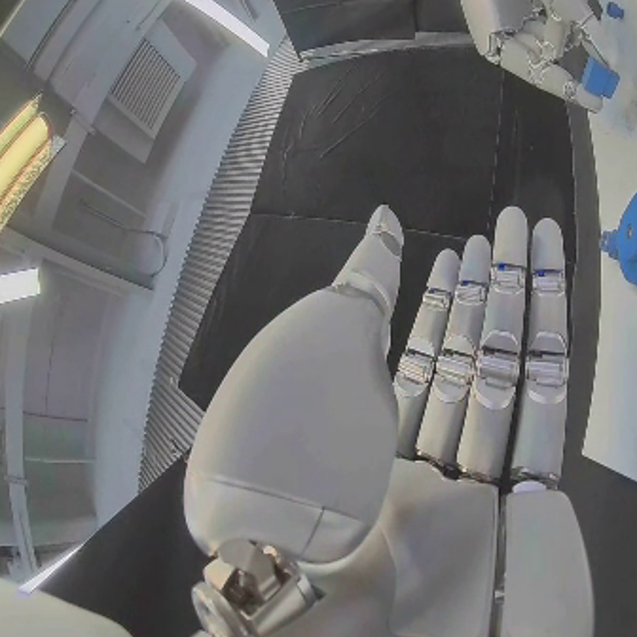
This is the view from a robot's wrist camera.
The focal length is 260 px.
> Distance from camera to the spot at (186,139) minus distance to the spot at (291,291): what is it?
~63.8 cm.
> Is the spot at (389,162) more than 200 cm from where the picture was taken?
No.
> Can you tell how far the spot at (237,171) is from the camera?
~137.4 cm.
